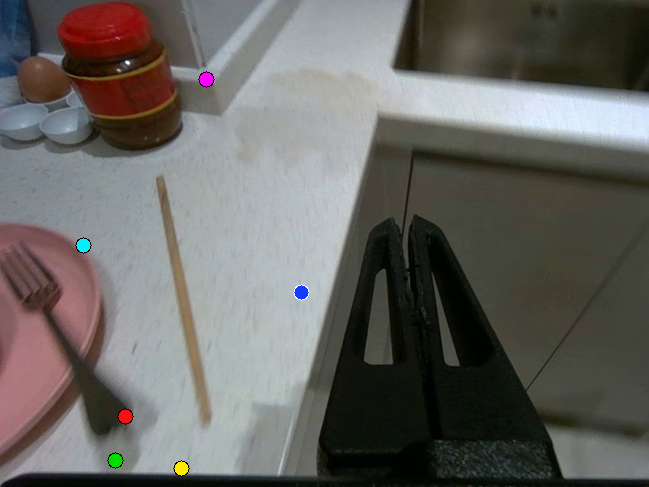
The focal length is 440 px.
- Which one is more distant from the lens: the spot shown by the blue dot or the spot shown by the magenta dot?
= spot shown by the magenta dot
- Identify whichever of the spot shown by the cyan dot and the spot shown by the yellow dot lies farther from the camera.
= spot shown by the cyan dot
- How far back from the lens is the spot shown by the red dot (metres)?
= 0.262
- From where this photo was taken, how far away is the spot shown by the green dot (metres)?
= 0.252
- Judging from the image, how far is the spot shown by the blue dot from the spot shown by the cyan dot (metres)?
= 0.182
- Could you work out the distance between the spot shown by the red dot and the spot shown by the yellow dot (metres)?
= 0.046
